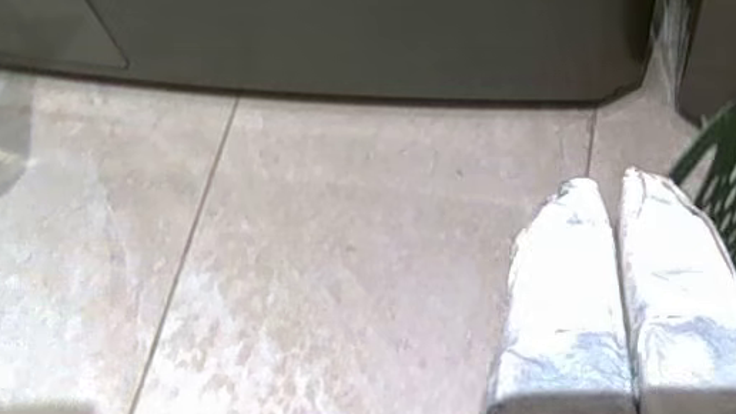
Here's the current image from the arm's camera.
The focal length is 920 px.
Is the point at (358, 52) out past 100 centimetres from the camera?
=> Nope
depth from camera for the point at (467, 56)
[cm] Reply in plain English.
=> From where the picture was taken, the point at (467, 56) is about 79.4 centimetres away.
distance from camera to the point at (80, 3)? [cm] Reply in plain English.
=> The point at (80, 3) is at a depth of 83.3 centimetres.
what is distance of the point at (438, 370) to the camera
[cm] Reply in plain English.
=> The point at (438, 370) has a depth from the camera of 75.1 centimetres.
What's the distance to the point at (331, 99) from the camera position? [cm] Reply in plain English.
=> In this image, the depth of the point at (331, 99) is roughly 90.1 centimetres.
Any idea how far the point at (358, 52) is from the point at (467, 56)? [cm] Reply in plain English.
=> The straight-line distance between the point at (358, 52) and the point at (467, 56) is 9.4 centimetres.
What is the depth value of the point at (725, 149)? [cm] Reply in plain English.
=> From the lens, the point at (725, 149) is about 48.2 centimetres away.
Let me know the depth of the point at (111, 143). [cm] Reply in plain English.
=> The estimated depth of the point at (111, 143) from the camera is 91.7 centimetres.
